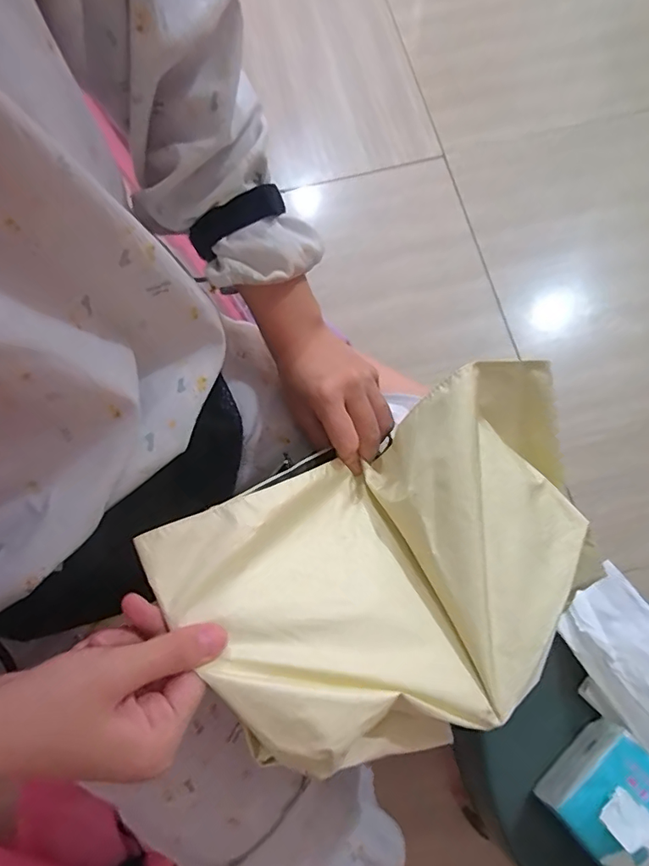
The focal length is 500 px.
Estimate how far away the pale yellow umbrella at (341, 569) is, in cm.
31.5
